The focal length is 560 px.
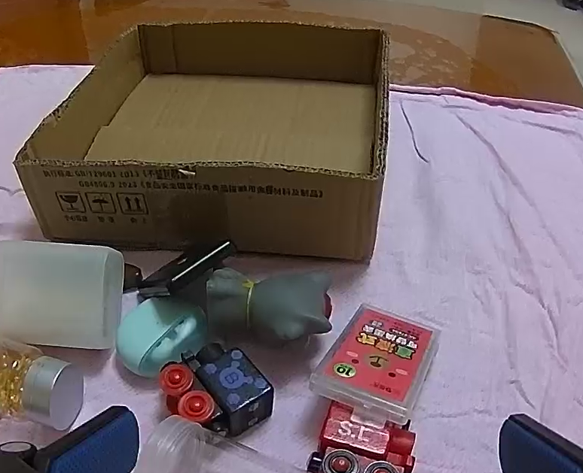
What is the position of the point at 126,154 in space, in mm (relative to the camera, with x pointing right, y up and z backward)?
(-138, 70, -452)

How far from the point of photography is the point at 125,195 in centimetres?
35.8

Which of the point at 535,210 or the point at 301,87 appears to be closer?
the point at 535,210

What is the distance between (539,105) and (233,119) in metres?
0.311

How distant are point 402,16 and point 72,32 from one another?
0.442m

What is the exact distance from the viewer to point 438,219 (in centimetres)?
41.3

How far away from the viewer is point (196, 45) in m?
0.531

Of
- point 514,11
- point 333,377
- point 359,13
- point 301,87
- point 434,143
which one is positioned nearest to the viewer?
point 333,377

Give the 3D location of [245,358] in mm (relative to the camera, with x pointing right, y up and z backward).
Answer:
(-26, -66, -301)

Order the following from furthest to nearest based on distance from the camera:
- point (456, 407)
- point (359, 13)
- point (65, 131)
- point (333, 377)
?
point (359, 13)
point (65, 131)
point (456, 407)
point (333, 377)

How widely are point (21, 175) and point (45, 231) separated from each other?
0.054 metres

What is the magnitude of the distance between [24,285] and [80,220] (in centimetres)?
8.0

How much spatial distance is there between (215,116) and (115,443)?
0.407 meters

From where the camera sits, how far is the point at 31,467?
0.086m

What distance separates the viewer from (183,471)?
27.2cm

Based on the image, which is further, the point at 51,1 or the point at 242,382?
the point at 51,1

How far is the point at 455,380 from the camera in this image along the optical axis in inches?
12.40

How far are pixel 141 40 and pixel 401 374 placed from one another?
1.376ft

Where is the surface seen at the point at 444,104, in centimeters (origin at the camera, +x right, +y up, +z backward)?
(15.0, 13.3, -53.1)

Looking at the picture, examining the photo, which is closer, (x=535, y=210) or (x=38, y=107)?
(x=535, y=210)

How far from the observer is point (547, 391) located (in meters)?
0.303

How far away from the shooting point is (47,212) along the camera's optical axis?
0.377 m

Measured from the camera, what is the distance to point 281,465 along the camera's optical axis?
275mm
